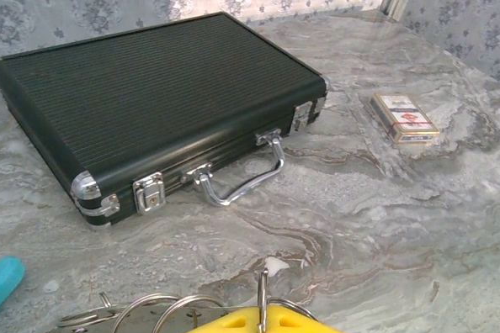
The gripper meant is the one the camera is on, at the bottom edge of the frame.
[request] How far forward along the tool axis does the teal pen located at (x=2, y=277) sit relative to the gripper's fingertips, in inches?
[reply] 4.5in.
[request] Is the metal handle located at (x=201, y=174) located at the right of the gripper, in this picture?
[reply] No.
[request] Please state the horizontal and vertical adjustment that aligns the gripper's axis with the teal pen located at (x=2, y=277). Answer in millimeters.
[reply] 181mm to the left, 75mm down.
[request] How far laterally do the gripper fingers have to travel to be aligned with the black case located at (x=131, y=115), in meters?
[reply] 0.113m to the left.
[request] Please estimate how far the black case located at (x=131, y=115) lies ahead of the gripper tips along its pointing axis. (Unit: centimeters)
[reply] 22.7cm.
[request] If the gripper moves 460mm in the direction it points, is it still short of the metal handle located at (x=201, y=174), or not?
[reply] No.
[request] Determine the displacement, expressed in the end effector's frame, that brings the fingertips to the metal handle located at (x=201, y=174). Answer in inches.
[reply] 2.1in to the left, 1.5in down, 8.8in forward.
